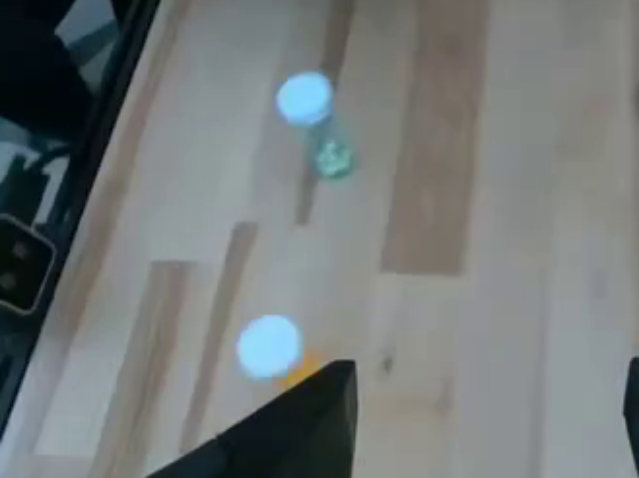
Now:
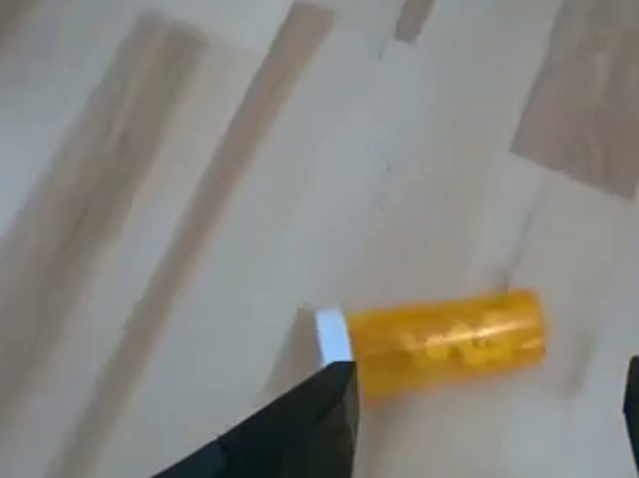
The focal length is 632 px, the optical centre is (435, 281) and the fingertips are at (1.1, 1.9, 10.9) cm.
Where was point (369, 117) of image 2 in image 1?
[290, 278]
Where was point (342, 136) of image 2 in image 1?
[276, 295]
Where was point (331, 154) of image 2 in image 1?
[272, 308]
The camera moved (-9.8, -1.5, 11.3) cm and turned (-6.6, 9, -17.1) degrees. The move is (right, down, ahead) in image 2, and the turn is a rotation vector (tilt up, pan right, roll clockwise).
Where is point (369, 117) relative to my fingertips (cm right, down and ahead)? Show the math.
Same point in image 1: (290, 278)
Lens distortion: small
Without the rotation = (290, 278) rotated by (6.6, -9, 17.1) degrees = (199, 143)
Parallax in x = 199 − 369 = -170 px
Pixels from centre = 199 − 435 = -236 px
Depth = (focal length × move right − pixels from centre × move ahead) ÷ parallax = (632 × (-9.8) − (-236) × 11.3) ÷ (-170) = (-6193.6 − (-2666.8)) ÷ (-170) = -3526.8 ÷ (-170) = 20.7 cm
Right of the camera = (x − centre x) × depth ÷ focal length = (369 − 435) × 20.7 ÷ 632 = -2.2 cm
Down from the camera = (y − centre y) × depth ÷ focal length = (117 − 281) × 20.7 ÷ 632 = -5.4 cm
Offset = (right, down, depth) − fingertips = (-2.2, -5.4, 20.7) − (1.1, 1.9, 10.9) = (-3.3, -7.3, 9.8) cm
Would the fingertips close on that exact spot? no
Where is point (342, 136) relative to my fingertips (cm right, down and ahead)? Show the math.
Same point in image 1: (276, 295)
Lens distortion: small
Without the rotation = (276, 295) rotated by (6.6, -9, 17.1) degrees = (179, 156)
Parallax in x = 179 − 342 = -163 px
Pixels from centre = 179 − 435 = -256 px
Depth = (focal length × move right − pixels from centre × move ahead) ÷ parallax = (632 × (-9.8) − (-256) × 11.3) ÷ (-163) = (-6193.6 − (-2892.8)) ÷ (-163) = -3300.8 ÷ (-163) = 20.3 cm
Right of the camera = (x − centre x) × depth ÷ focal length = (342 − 435) × 20.3 ÷ 632 = -3.0 cm
Down from the camera = (y − centre y) × depth ÷ focal length = (136 − 281) × 20.3 ÷ 632 = -4.7 cm
Offset = (right, down, depth) − fingertips = (-3.0, -4.7, 20.3) − (1.1, 1.9, 10.9) = (-4.1, -6.6, 9.4) cm
Would the fingertips close on that exact spot? no
